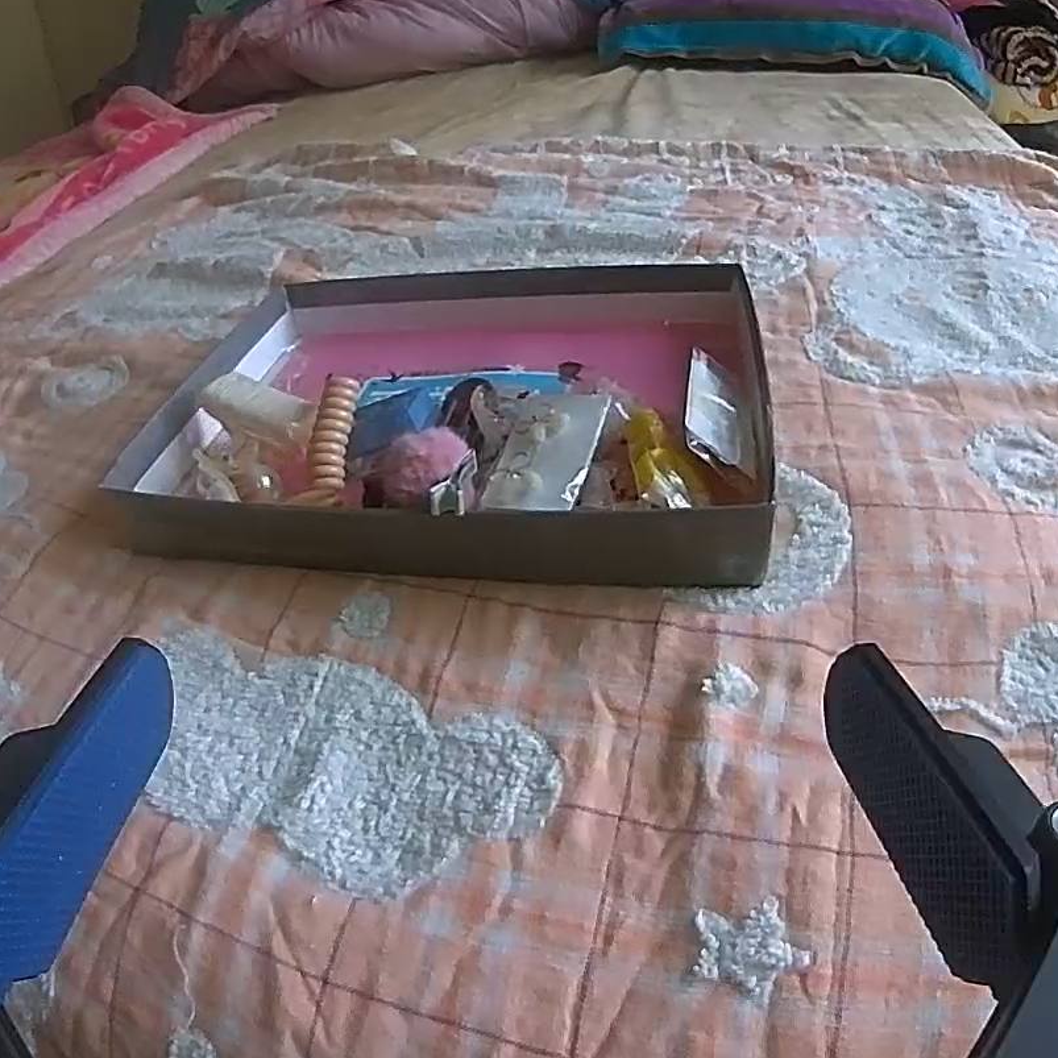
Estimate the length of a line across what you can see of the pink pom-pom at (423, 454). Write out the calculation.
True span ≈ 3.9 cm
Endpoints: (384, 501), (446, 428)
Apparent span = √((446 - 384)² + (501 - 428)²) = 96 px
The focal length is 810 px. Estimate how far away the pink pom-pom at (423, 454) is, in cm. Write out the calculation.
Distance = focal length · true span / apparent span = 810 · 3.9 / 96 = 32.9 cm
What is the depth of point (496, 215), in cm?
68.3
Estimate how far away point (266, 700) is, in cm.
29.4
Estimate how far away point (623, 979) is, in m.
0.190
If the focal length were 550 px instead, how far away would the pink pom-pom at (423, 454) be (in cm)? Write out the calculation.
Distance = focal length · true span / apparent span = 550 · 3.9 / 96 = 22.3 cm
